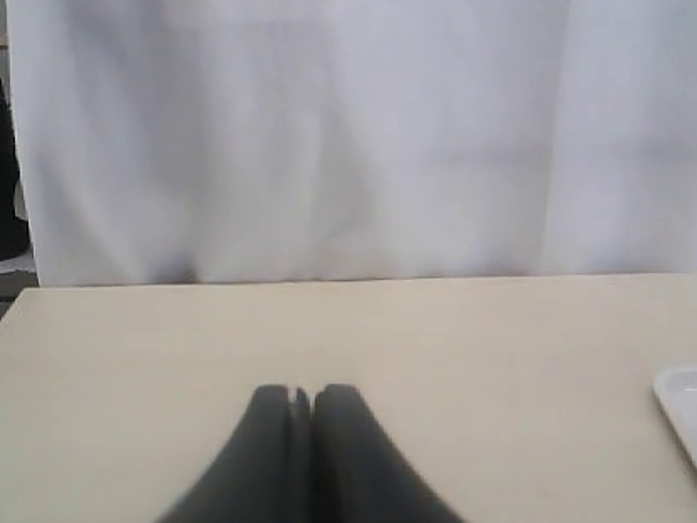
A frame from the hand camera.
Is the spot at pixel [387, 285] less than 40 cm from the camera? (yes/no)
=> no
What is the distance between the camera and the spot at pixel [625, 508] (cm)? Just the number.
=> 43.3
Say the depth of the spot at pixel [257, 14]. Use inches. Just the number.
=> 23.2
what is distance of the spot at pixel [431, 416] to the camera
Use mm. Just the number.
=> 511
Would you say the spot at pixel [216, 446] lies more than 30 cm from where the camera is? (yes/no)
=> yes
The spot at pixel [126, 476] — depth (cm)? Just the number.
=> 45.8
